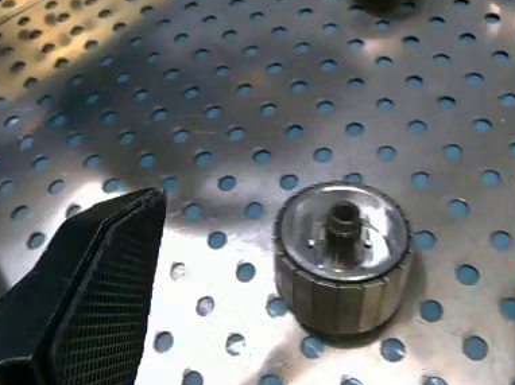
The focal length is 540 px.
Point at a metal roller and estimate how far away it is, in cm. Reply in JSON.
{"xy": [341, 234], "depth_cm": 12.6}
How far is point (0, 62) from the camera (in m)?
0.228
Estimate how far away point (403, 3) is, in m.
0.212
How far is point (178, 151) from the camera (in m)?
0.182
